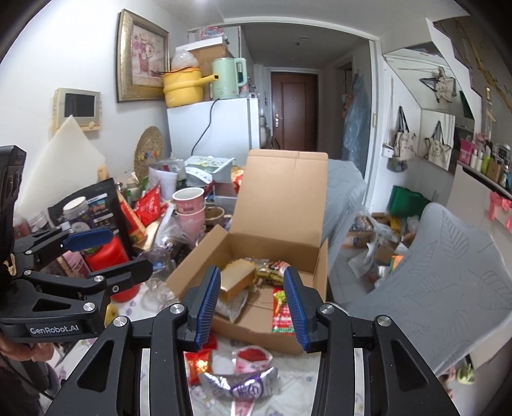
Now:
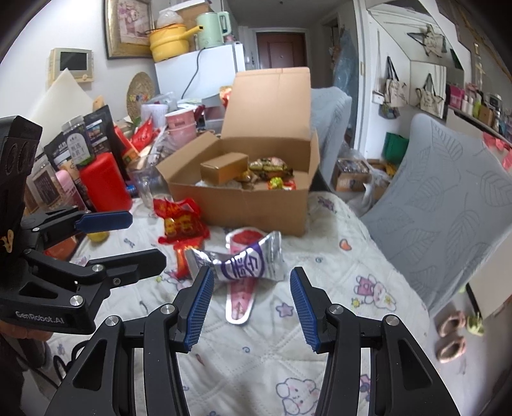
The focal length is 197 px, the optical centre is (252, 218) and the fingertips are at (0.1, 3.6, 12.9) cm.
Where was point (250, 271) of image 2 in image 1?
[252, 395]
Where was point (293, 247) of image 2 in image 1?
[289, 367]
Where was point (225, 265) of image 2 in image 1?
[232, 391]
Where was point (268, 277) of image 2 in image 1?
[266, 394]
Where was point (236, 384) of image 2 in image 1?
out of view
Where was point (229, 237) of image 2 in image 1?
[235, 353]
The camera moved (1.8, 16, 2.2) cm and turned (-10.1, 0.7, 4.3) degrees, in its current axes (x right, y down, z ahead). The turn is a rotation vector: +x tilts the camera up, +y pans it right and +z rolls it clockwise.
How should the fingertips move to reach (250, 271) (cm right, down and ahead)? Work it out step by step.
Same point in image 1: (252, 395)
Lens distortion: too large to triangulate
Depth by eye ≈ 22.7 cm
Right of the camera = (x − centre x) × depth / focal length = (250 − 252) × 22.7 / 197 = -0.2 cm
Down from the camera = (y − centre y) × depth / focal length = (271 − 218) × 22.7 / 197 = 6.1 cm
From the fingertips = (right, down, depth) − fingertips = (-0.2, 6.1, 22.7) − (0.1, 3.6, 12.9) = (-0.3, 2.5, 9.8) cm
Between the fingers? no
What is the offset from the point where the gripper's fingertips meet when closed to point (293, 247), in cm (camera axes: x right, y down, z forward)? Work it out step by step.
Same point in image 1: (289, 367)
Lens distortion: too large to triangulate
Depth by eye ≈ 29.0 cm
Right of the camera ≈ 6.2 cm
Down from the camera ≈ 4.4 cm
From the fingertips = (right, down, depth) − fingertips = (6.2, 4.4, 29.0) − (0.1, 3.6, 12.9) = (6.1, 0.8, 16.1) cm
Between the fingers? no
